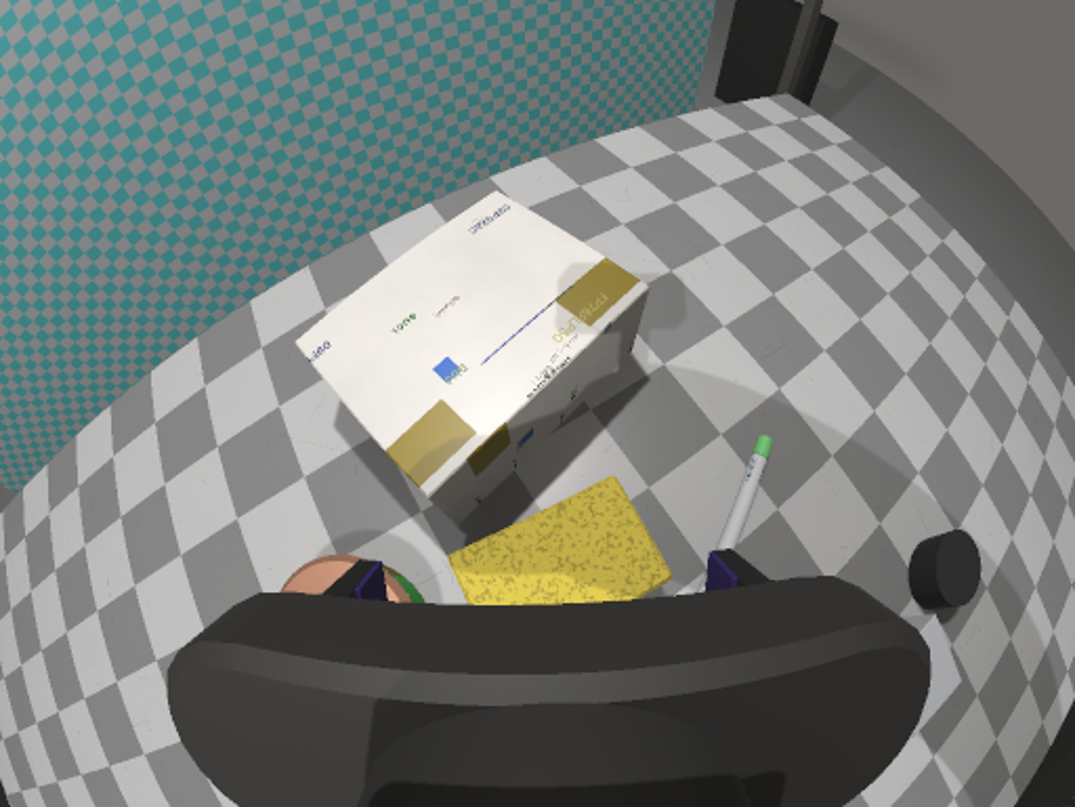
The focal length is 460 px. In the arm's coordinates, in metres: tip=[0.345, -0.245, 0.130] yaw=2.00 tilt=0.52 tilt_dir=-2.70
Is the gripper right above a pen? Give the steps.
Pen: pixel (744, 499)
Where the gripper would land: (547, 595)
Offset right in the picture ≈ 0.113 m
Offset up in the picture ≈ 0.045 m
Picture right, in the arm's axes = (cos(yaw), sin(yaw)) = (cos(2.00), sin(2.00)) = (-0.416, 0.909)
Picture up, in the arm's axes = (-sin(yaw), cos(yaw)) = (-0.909, -0.416)
Move = offset right × picture right + offset up × picture up = 0.113 × (-0.416, 0.909) + 0.045 × (-0.909, -0.416) = (-0.088, 0.084) m
Goal = tip + move = (0.345, -0.245) + (-0.088, 0.084) = (0.257, -0.161) m
Distance to move = √((-0.088)² + 0.084²) = 0.122 m
Lined up (within 0.02 m)? 0.122 ≥ 0.02, so no
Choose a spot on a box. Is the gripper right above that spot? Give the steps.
Box: pixel (477, 347)
Where the gripper would land: (547, 595)
Offset right in the picture ≈ -0.029 m
Offset up in the picture ≈ 0.111 m
Picture right, in the arm's axes = (cos(yaw), sin(yaw)) = (cos(2.00), sin(2.00)) = (-0.416, 0.909)
Picture up, in the arm's axes = (-sin(yaw), cos(yaw)) = (-0.909, -0.416)
Move = offset right × picture right + offset up × picture up = -0.029 × (-0.416, 0.909) + 0.111 × (-0.909, -0.416) = (-0.089, -0.073) m
Goal = tip + move = (0.345, -0.245) + (-0.089, -0.073) = (0.256, -0.318) m
Distance to move = √((-0.089)² + (-0.073)²) = 0.115 m
Lined up (within 0.02 m)? 0.115 ≥ 0.02, so no
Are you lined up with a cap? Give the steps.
Cap: pixel (945, 570)
Where the gripper would land: (547, 595)
Offset right in the picture ≈ 0.248 m
Offset up in the picture ≈ -0.022 m, ignoring height (the point only appears above the landing spot because of the viewpoint)
Picture right, in the arm's axes = (cos(yaw), sin(yaw)) = (cos(2.00), sin(2.00)) = (-0.416, 0.909)
Picture up, in the arm's axes = (-sin(yaw), cos(yaw)) = (-0.909, -0.416)
Move = offset right × picture right + offset up × picture up = 0.248 × (-0.416, 0.909) + (-0.022) × (-0.909, -0.416) = (-0.083, 0.235) m
Goal = tip + move = (0.345, -0.245) + (-0.083, 0.235) = (0.262, -0.010) m
Distance to move = √((-0.083)² + 0.235²) = 0.249 m
Lined up (within 0.02 m)? 0.249 ≥ 0.02, so no
